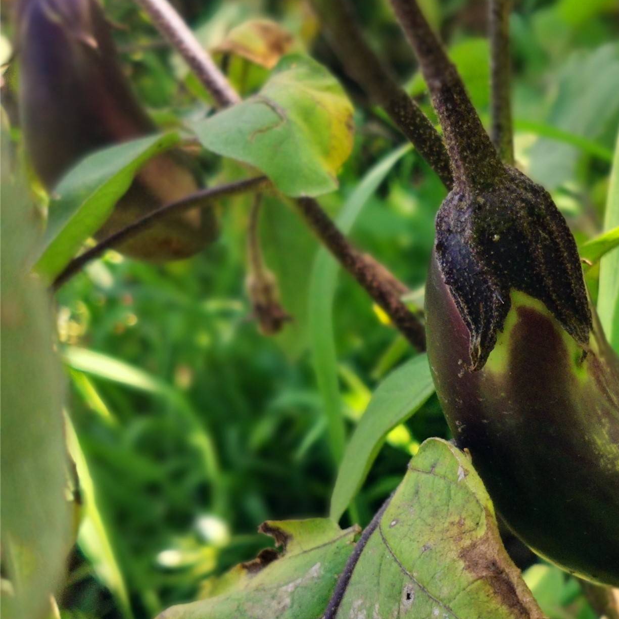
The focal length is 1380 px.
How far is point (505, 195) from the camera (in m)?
0.35
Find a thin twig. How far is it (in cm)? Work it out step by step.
Location: (157, 217)
Edge pixels: (52, 280), (260, 175)
Size in pixels = √((260 - 52)² + (280 - 175)²) = 233 px
True size ≈ 7.7 cm
Depth = focal length × true size / size in pixels = 1380 × 7.7 / 233 = 45.6 cm
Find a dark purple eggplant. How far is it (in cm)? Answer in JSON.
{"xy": [568, 408], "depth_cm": 36.1}
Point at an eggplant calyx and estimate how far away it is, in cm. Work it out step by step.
Location: (508, 259)
Edge pixels: (468, 187), (583, 348)
Size in pixels = √((583 - 468)² + (348 - 187)²) = 198 px
True size ≈ 5.0 cm
Depth = focal length × true size / size in pixels = 1380 × 5.0 / 198 = 34.8 cm
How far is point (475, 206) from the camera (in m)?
0.35
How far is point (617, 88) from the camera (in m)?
0.67
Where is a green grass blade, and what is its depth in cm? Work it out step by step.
Location: (326, 295)
Edge pixels: (335, 462), (381, 158)
Size in pixels = √((381 - 335)² + (462 - 158)²) = 307 px
True size ≈ 11.6 cm
Depth = focal length × true size / size in pixels = 1380 × 11.6 / 307 = 52.1 cm
